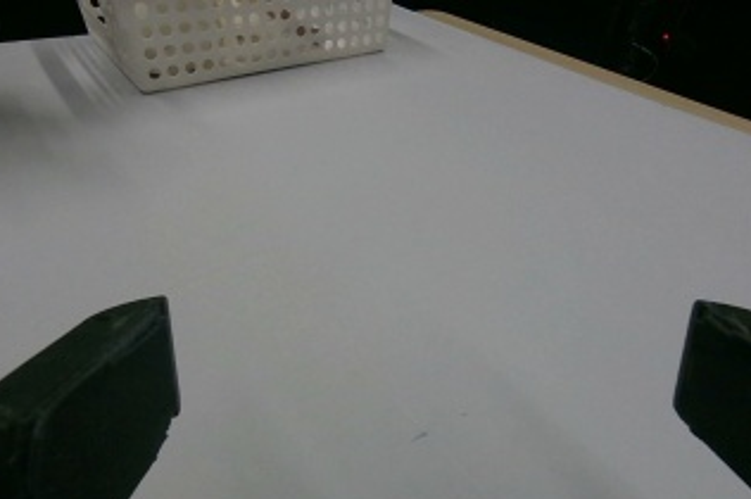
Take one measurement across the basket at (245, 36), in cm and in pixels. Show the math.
True size ~ 24.0 cm
Edge pixels: (108, 46), (383, 46)
Size in the image = 383 - 108 = 275 px
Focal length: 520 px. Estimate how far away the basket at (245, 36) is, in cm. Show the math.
Distance = focal length * true size / size in the image = 520 * 24.0 / 275 = 45.4 cm
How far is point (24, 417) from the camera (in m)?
0.054
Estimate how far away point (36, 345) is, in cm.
20.6
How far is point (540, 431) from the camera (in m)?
0.188
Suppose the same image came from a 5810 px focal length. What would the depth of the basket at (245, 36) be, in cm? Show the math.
Distance = focal length * true size / size in the image = 5810 * 24.0 / 275 = 507.1 cm
